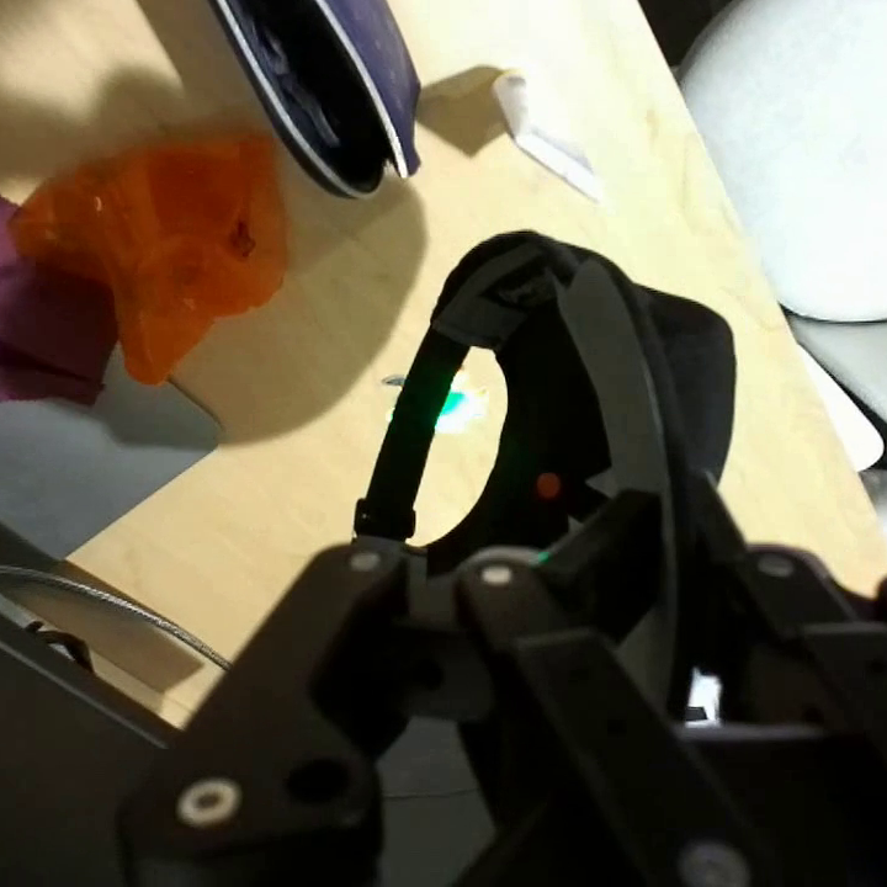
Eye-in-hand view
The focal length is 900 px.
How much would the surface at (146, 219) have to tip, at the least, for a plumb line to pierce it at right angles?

Approximately 23°

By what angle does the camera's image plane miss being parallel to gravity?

Approximately 52°

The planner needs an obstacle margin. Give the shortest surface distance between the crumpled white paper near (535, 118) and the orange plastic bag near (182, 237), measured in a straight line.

Approximately 12 cm

